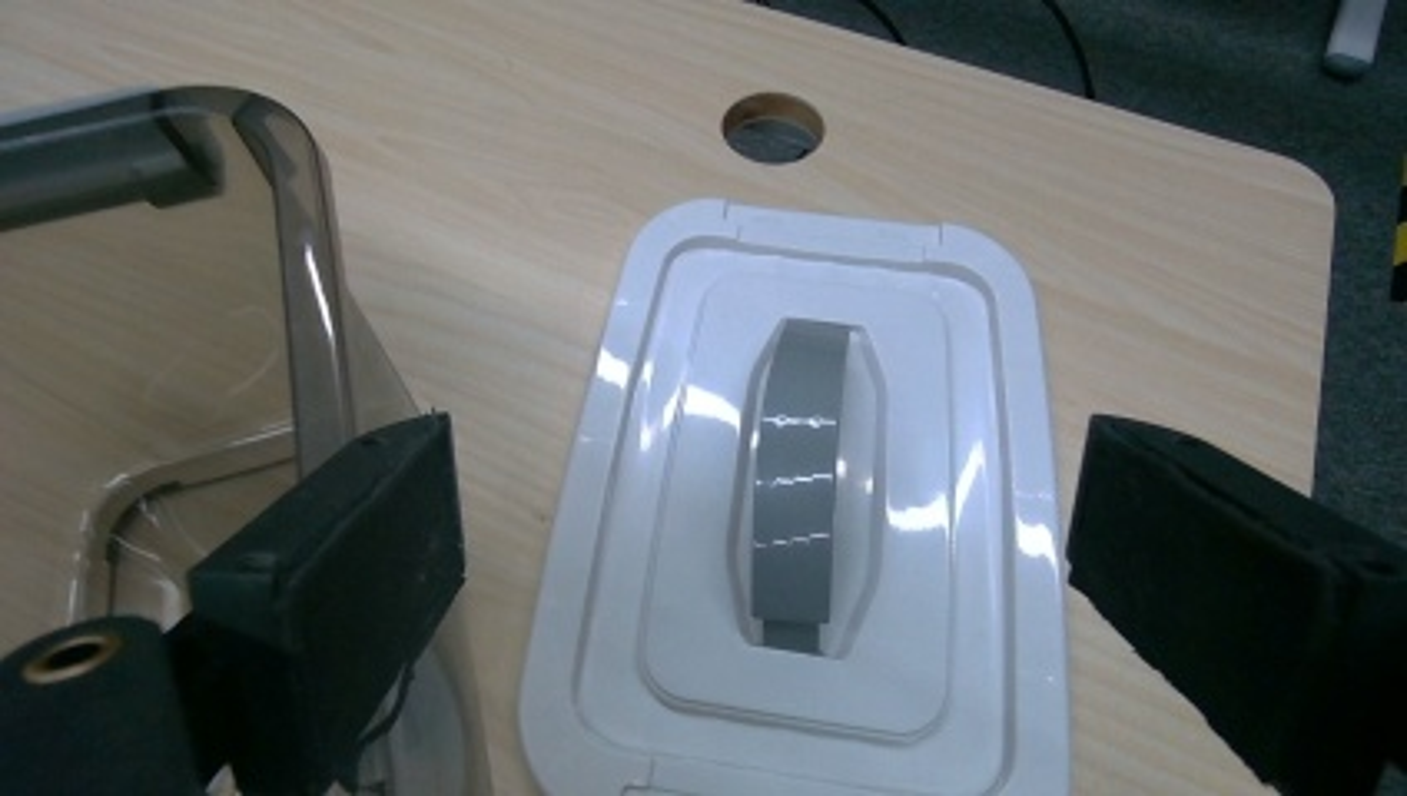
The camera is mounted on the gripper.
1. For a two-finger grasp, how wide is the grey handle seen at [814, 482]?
~2.4 centimeters.
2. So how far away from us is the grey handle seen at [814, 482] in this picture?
~21.7 centimeters.
